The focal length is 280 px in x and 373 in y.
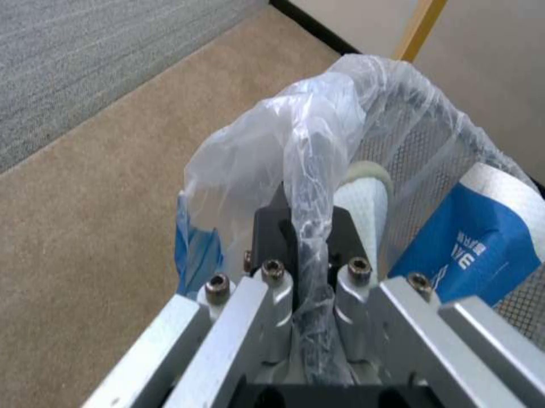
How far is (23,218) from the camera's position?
0.458 metres

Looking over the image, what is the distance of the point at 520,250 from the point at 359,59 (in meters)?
0.121

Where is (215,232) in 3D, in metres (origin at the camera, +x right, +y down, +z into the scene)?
(-0.037, 0.013, 0.177)

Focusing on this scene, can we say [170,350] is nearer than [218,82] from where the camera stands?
Yes

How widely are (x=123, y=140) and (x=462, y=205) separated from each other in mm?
637

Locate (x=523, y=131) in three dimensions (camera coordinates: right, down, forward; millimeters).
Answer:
(1014, -224, 1124)

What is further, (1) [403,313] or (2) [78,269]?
(2) [78,269]

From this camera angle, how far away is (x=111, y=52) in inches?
29.70

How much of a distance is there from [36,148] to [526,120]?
1586 mm

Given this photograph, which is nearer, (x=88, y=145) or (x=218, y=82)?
(x=88, y=145)

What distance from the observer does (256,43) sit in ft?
3.474

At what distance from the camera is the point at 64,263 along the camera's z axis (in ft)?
1.465

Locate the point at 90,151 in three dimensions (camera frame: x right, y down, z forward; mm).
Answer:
(-377, -82, 570)

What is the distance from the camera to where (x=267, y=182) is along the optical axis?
14.9 centimetres

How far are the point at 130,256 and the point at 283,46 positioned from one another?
2.922 ft

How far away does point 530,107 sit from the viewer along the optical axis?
42.69 inches

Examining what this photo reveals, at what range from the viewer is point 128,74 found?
2.406 ft

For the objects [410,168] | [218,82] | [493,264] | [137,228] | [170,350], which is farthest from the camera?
[218,82]

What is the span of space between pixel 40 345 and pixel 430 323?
0.495 meters

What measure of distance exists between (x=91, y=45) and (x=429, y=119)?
2.838 ft

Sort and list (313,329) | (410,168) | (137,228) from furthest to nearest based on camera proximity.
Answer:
(137,228) > (410,168) > (313,329)

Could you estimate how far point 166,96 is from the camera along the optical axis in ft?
2.417

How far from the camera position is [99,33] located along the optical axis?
2.560 ft
